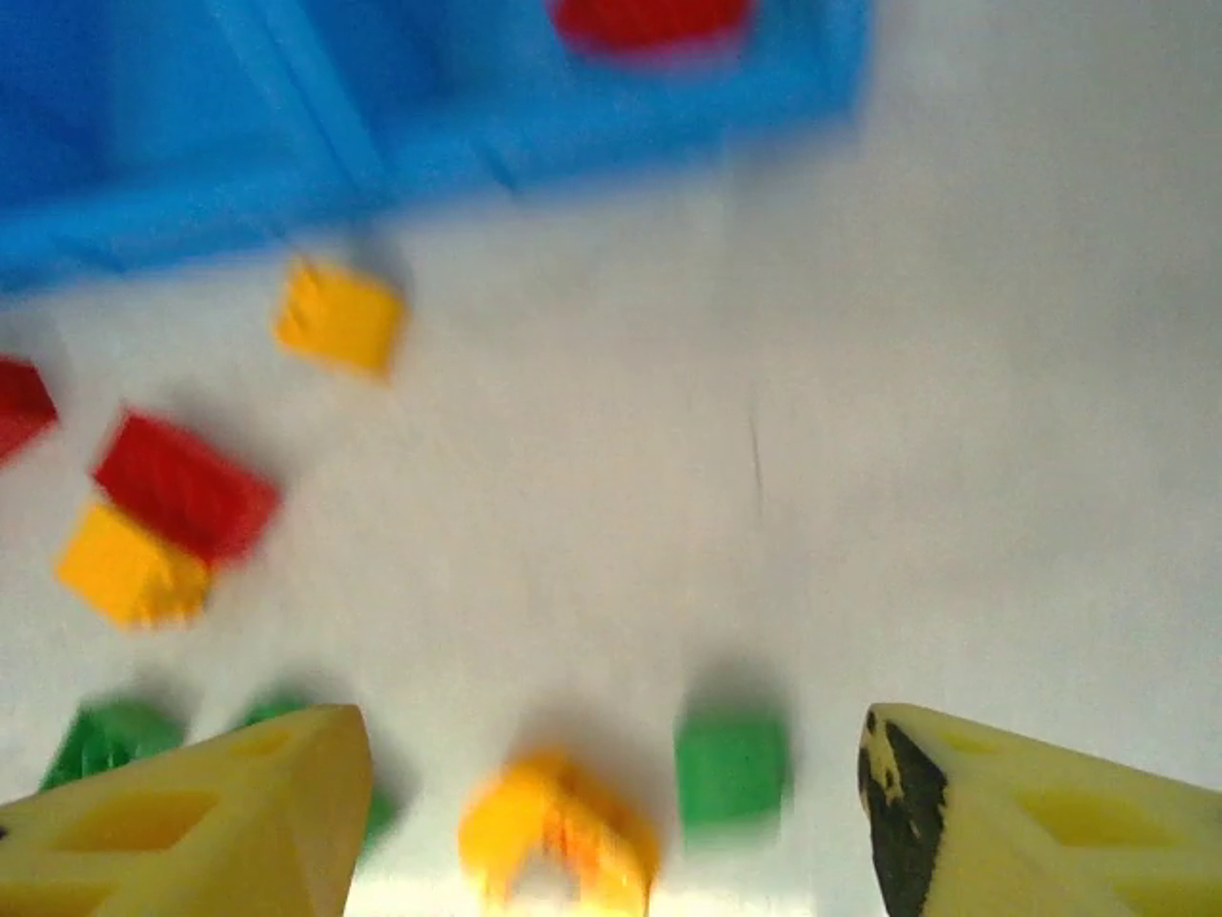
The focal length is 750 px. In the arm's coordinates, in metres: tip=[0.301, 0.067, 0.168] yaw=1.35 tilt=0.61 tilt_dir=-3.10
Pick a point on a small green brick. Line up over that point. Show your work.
Small green brick: pixel (732, 770)
Spot straight below the gripper: (701, 626)
Gap right in the image ≈ 0.010 m
Gap up in the image ≈ -0.040 m
Image right, in the arm's axes = (cos(yaw), sin(yaw)) = (cos(1.35), sin(1.35)) = (0.219, 0.976)
Image up, in the arm's axes = (-sin(yaw), cos(yaw)) = (-0.976, 0.219)
Move = gap right · image right + gap up · image up = 0.010 · (0.219, 0.976) + (-0.040) · (-0.976, 0.219) = (0.041, 0.001) m
Goal = tip + move = (0.301, 0.067) + (0.041, 0.001) = (0.342, 0.068) m
Distance to move = √(0.041² + 0.001²) = 0.041 m
Lined up before moving (within 0.02 m)? 0.041 ≥ 0.02, so no
